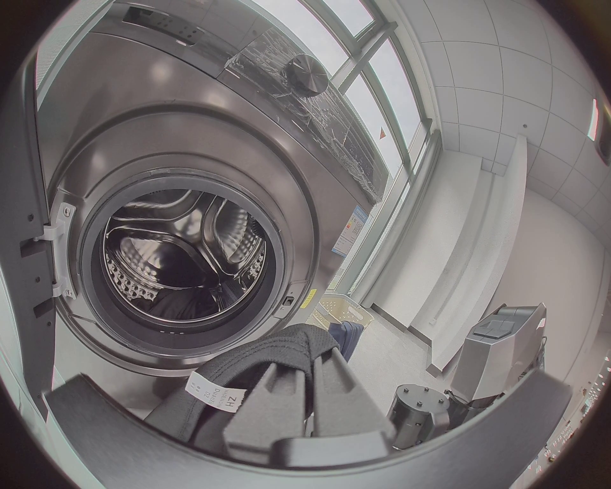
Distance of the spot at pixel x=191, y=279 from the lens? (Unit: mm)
The depth is 472 mm.

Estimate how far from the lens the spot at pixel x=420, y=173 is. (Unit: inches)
Roughly 74.6 in.

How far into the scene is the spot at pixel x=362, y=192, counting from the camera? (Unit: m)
About 0.317 m.

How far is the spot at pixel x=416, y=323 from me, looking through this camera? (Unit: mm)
Its depth is about 1970 mm.

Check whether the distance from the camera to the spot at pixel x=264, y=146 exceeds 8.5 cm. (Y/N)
Y

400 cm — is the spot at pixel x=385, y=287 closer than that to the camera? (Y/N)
Y

